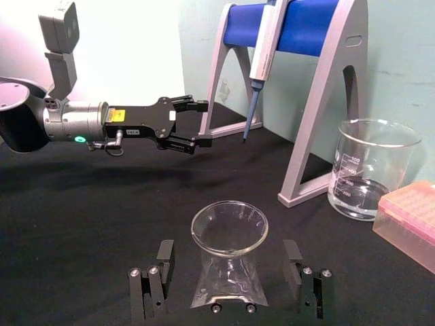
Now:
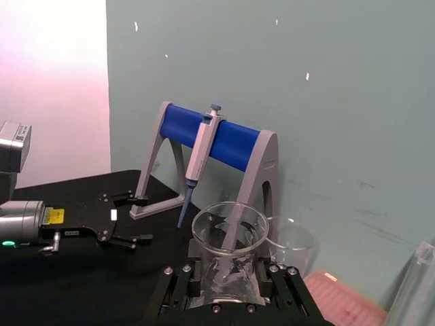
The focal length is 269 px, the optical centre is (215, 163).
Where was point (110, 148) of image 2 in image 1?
[184, 86]
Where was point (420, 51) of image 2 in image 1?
out of view
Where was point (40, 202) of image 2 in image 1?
[102, 102]
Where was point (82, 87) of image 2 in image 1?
[152, 23]
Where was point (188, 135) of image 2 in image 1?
[252, 33]
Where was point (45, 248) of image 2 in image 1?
[109, 144]
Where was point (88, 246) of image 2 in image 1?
[158, 161]
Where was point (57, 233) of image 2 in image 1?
[119, 131]
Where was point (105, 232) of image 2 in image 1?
[163, 130]
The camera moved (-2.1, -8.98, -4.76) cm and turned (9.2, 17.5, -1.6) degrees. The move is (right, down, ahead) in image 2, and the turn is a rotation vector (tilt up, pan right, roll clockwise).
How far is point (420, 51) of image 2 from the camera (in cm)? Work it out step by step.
Same point in image 1: out of view, so can't triangulate
Estimated depth ≈ 32.1 cm
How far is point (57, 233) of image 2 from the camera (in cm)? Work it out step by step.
Same point in image 1: (119, 131)
Lens distortion: small
Corrected for the turn = (119, 131) rotated by (-9.2, -17.5, 1.6) degrees = (13, 168)
Parallax in y = 168 - 233 = -65 px
Pixels from centre = 168 - 163 = 5 px
Depth = (focal length × move down - pixels from centre × move ahead) / parallax = (269 × (-8.98) - 5 × (-4.76)) / (-65) = (-2415.62 - (-23.8)) / (-65) = -2391.82 / (-65) = 36.8 cm
